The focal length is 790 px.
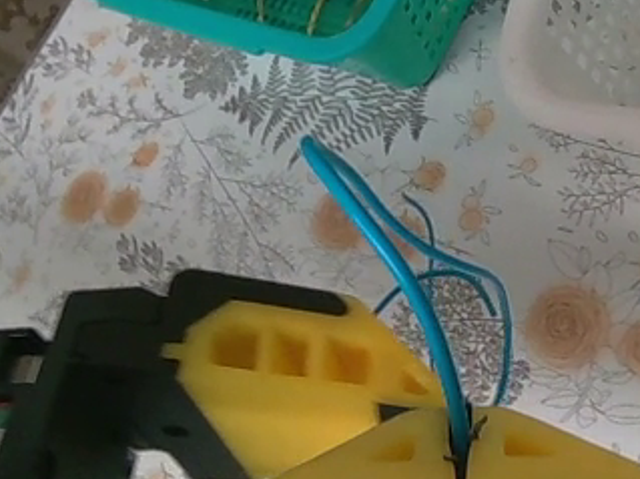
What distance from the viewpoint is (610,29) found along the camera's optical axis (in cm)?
35.4

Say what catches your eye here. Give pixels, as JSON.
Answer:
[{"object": "bright blue cable", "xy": [384, 241]}]

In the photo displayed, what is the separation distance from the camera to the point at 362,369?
0.175m

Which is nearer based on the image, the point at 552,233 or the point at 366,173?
the point at 552,233

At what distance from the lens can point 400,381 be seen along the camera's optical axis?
0.171 m

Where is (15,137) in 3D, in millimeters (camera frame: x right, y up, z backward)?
(-235, 81, -648)

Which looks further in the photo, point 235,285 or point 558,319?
point 558,319

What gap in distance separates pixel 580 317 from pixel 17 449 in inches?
10.70

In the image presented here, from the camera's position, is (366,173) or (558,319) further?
(366,173)

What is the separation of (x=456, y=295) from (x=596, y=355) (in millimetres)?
79

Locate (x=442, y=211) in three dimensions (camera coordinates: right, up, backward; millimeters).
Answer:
(66, 15, -422)

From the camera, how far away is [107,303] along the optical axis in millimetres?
173

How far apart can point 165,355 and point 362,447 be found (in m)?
0.090

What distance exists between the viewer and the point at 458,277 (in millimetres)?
404

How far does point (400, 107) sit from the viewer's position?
0.460 m

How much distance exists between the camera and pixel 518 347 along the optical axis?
37.5cm

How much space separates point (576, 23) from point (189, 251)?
11.12 inches

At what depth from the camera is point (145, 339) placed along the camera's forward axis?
0.168 meters
